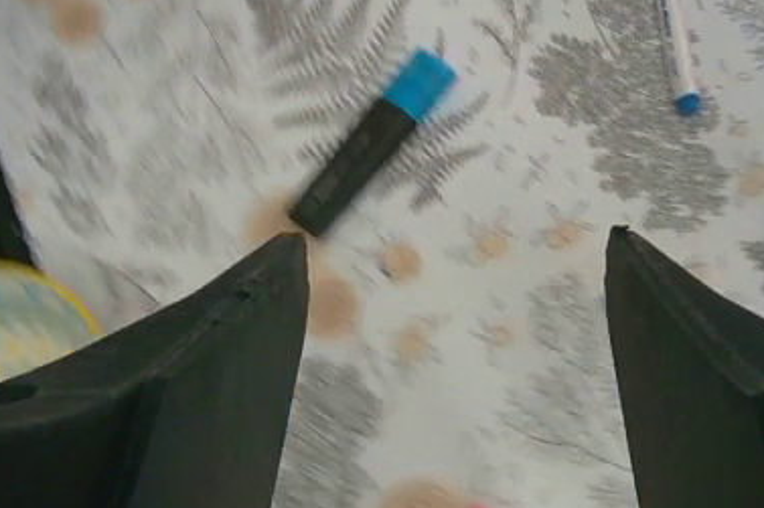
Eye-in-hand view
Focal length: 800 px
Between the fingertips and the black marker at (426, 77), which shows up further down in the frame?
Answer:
the fingertips
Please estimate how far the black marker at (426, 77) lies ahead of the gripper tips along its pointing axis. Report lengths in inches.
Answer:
8 inches
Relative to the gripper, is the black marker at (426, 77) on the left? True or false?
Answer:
true
